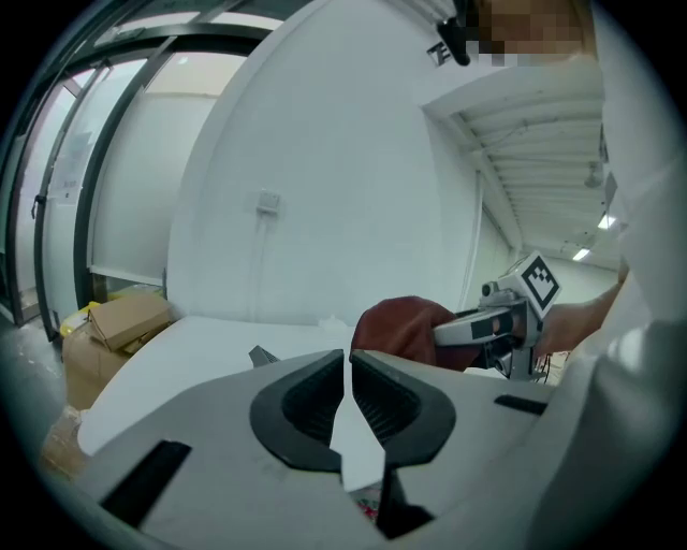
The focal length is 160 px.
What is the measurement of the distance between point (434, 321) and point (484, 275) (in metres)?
3.424

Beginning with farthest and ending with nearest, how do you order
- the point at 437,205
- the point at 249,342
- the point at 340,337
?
the point at 437,205 > the point at 340,337 > the point at 249,342

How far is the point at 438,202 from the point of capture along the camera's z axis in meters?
1.115

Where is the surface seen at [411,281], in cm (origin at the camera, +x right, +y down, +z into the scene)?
(45.9, 5.6, 108.6)

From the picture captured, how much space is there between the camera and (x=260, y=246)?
60.7 centimetres

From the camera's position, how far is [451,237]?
4.248ft

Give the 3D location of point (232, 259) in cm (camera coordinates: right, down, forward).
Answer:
(-45.0, -5.8, 56.4)

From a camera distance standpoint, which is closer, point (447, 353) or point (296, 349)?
point (447, 353)

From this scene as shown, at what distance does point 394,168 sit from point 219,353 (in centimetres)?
118.6

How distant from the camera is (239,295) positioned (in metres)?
0.597

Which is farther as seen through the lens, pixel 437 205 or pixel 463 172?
pixel 463 172

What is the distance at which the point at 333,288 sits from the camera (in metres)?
0.792

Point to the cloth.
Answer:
[403,331]

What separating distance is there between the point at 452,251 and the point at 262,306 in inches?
61.10

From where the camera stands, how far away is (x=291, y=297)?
699 millimetres

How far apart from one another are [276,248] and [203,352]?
1.500 ft

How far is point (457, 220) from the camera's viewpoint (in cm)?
131.9

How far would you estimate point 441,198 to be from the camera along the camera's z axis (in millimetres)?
1129
